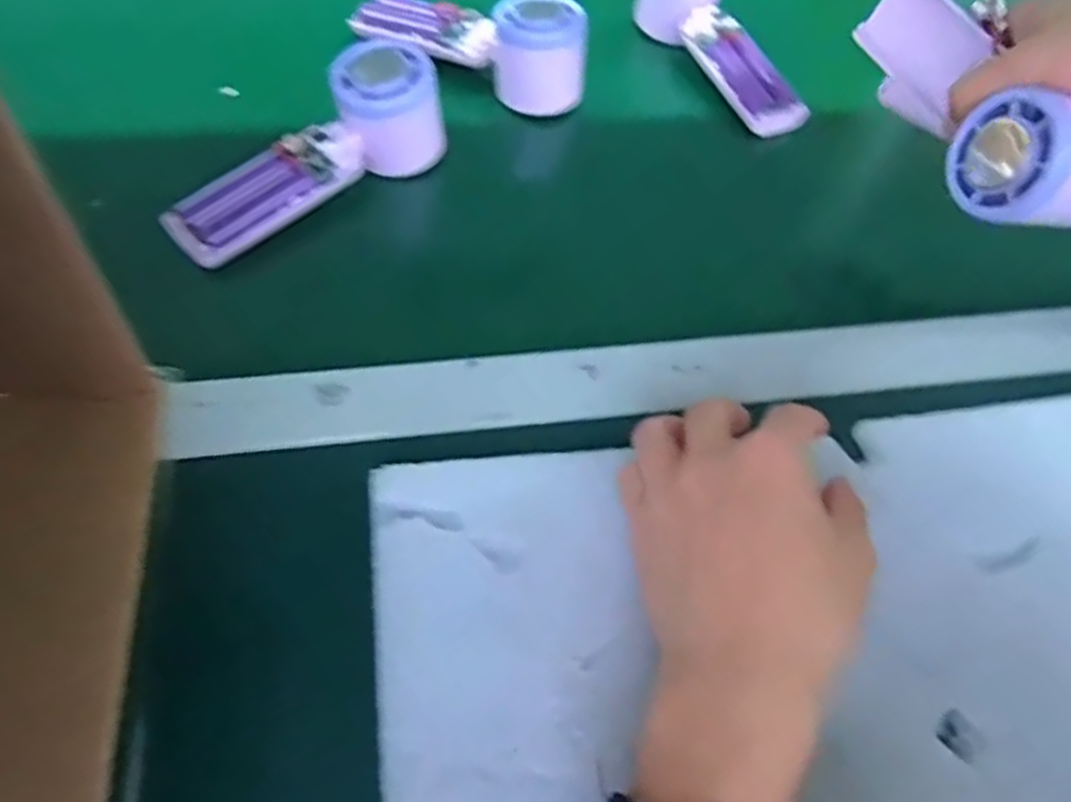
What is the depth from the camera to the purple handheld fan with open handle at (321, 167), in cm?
43.5
